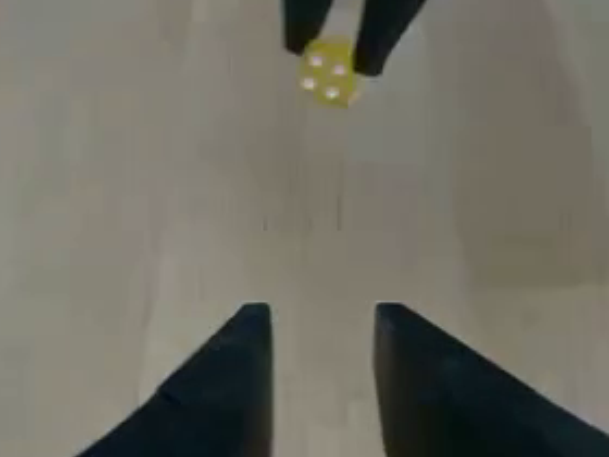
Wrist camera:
Operator: gripper aperture needed for the yellow die @ [331, 75]? Give it in centimetres. Tell me briefly.
Robot: 1.5 cm or so.
